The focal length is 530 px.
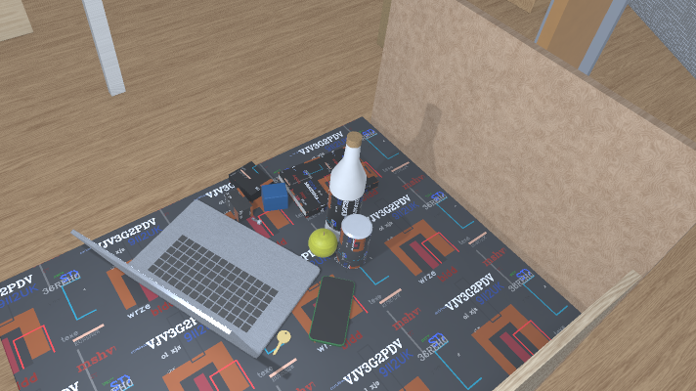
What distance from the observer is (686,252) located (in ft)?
7.060

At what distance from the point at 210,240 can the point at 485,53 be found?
72.7cm

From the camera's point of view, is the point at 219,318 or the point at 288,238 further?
the point at 288,238

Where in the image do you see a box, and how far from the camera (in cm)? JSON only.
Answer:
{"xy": [249, 180], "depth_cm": 129.7}

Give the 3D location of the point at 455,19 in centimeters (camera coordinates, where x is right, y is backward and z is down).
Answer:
(23.4, -116.7, -38.6)

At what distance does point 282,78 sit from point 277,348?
180.2 cm

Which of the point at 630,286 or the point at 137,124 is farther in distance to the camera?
the point at 137,124

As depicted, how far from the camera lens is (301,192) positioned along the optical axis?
1.295m

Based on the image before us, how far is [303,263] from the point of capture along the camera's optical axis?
46.36 inches

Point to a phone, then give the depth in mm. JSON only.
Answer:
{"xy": [331, 311], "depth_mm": 1114}

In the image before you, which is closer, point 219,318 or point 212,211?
point 219,318

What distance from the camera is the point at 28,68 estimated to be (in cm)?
248.1

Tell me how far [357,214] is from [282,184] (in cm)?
22.8

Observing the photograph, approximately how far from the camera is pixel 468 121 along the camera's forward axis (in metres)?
1.272

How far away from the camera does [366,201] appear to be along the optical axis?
4.351 feet

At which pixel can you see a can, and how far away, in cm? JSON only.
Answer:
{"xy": [354, 240], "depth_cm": 111.0}

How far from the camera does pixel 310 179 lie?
1.325 metres

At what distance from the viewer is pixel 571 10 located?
1.789 metres

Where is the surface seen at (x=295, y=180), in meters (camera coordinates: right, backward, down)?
(-0.130, -1.318, -0.037)

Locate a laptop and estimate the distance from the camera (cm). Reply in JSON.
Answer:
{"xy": [220, 275], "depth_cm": 113.6}

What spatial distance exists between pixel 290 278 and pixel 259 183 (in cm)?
26.9
